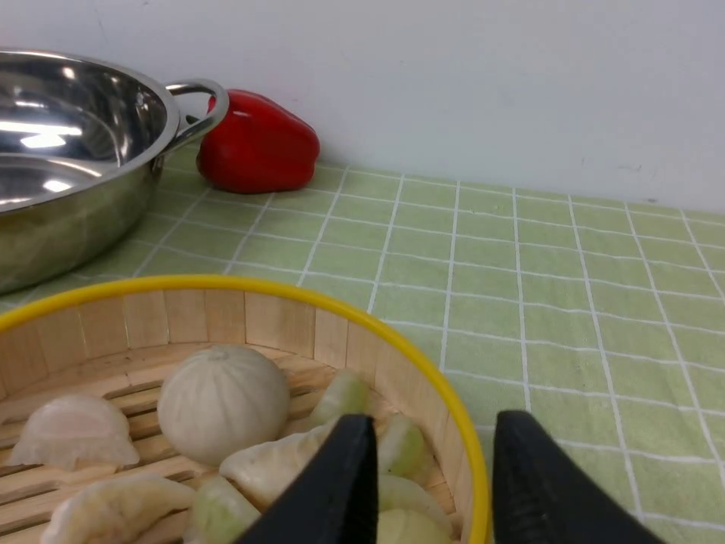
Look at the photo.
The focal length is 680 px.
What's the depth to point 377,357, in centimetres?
Somewhere near 32.2 centimetres.

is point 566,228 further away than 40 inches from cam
Nope

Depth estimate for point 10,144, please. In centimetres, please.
The depth is 53.7 centimetres.

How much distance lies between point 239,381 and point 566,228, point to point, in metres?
Roughly 0.336 metres in a straight line.

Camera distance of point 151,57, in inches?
Estimated at 22.6 inches.

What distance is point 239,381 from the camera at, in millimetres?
Point 239,381 sits about 273 millimetres away.

